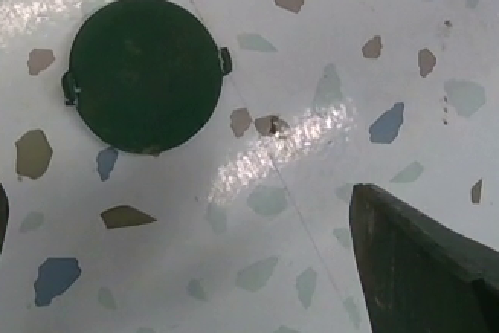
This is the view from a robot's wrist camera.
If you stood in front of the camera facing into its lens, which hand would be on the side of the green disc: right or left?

right

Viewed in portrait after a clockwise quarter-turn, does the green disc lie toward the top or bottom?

top

